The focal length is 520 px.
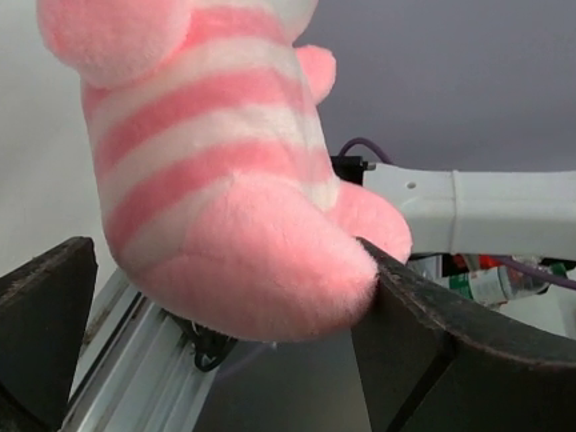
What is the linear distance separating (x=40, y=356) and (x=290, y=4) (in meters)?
0.126

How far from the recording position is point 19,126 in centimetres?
33.4

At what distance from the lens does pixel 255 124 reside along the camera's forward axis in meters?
0.122

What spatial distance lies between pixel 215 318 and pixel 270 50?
0.225 ft

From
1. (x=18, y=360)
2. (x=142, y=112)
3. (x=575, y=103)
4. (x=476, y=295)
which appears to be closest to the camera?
(x=18, y=360)

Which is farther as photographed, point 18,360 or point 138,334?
point 138,334

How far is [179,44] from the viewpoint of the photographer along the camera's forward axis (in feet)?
0.393

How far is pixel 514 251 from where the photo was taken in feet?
1.311

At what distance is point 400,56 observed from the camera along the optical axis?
0.652m

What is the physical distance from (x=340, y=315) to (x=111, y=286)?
29.3 centimetres

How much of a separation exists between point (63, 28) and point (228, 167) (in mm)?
46

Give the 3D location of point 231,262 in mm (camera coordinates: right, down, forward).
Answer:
(-13, 10, 114)

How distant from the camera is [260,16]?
13.5 cm

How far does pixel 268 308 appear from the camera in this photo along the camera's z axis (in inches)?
4.56

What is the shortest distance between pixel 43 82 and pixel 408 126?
0.485 metres

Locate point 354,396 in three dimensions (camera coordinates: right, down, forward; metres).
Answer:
(0.078, 0.217, 0.649)

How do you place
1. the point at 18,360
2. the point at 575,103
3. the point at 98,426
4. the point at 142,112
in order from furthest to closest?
1. the point at 575,103
2. the point at 98,426
3. the point at 142,112
4. the point at 18,360

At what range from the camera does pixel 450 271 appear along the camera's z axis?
104.2 centimetres

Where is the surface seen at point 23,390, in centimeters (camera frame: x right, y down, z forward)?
(-5.1, 3.4, 9.8)

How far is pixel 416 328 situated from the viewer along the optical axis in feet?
0.298

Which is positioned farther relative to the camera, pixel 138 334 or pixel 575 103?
pixel 575 103

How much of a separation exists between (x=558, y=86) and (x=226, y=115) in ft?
2.041
